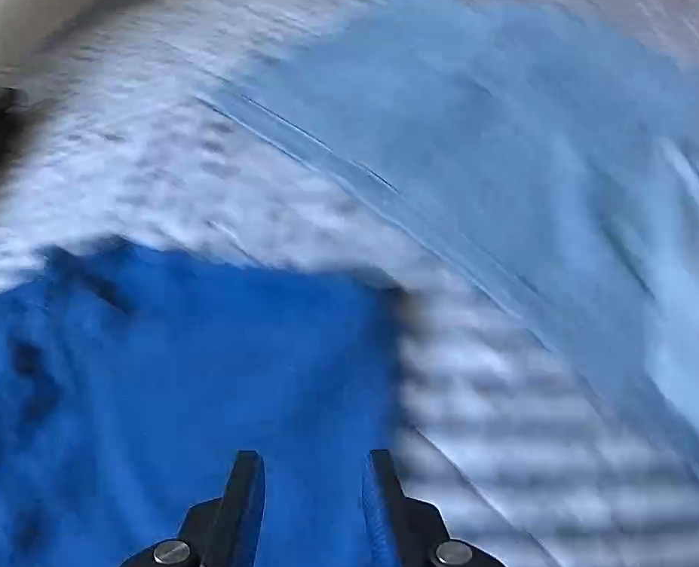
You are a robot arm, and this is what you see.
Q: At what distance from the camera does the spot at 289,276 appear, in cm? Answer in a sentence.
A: The spot at 289,276 sits 23.6 centimeters from the camera.
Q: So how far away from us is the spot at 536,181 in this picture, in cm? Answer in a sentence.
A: The spot at 536,181 sits 25.0 centimeters from the camera.
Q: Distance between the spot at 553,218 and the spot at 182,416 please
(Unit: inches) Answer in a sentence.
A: The segment joining the spot at 553,218 and the spot at 182,416 has a length of 8.5 inches.
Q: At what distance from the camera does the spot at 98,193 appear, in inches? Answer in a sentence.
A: The spot at 98,193 sits 13.3 inches from the camera.
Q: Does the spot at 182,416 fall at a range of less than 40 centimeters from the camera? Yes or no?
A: yes
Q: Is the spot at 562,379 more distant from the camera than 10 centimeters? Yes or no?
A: yes
